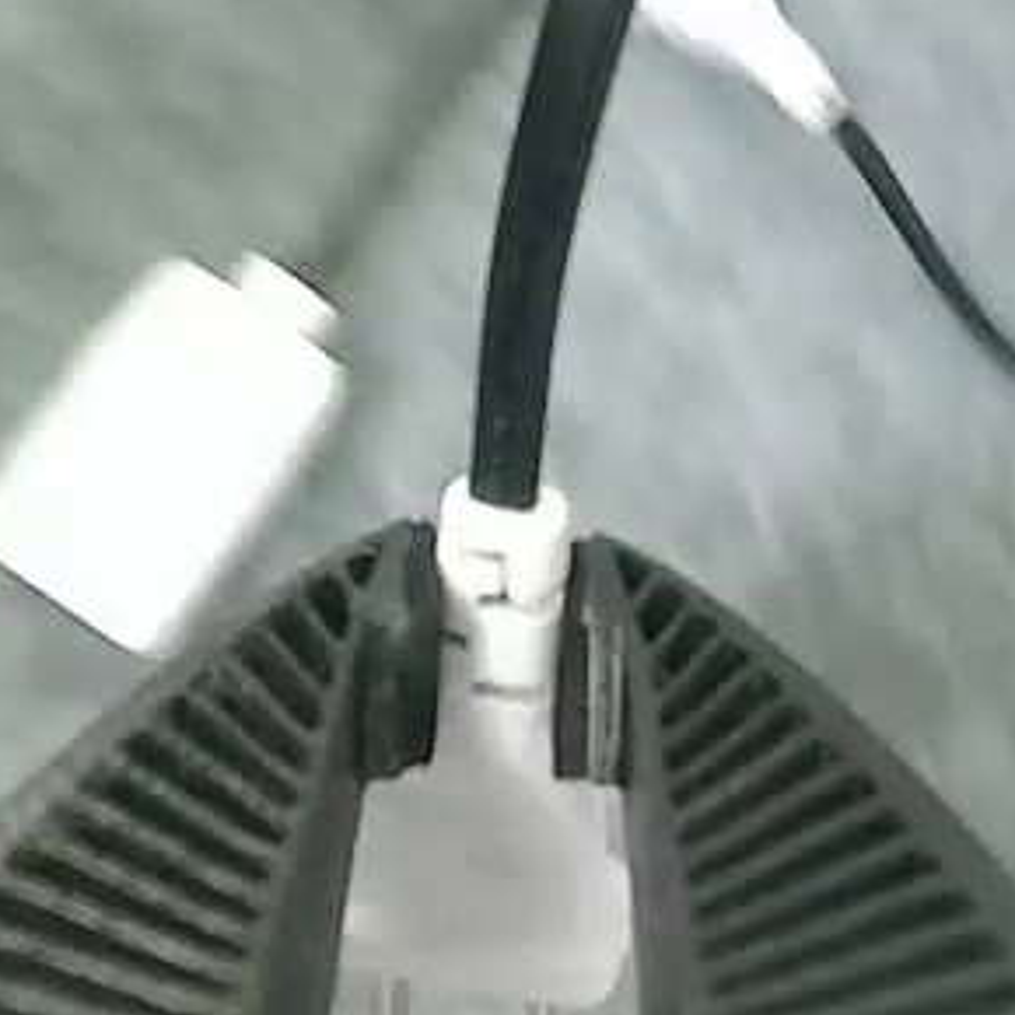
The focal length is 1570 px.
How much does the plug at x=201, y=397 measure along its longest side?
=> Roughly 59 millimetres
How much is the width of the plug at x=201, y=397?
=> Roughly 36 millimetres
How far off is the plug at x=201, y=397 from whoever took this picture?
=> Roughly 229 millimetres
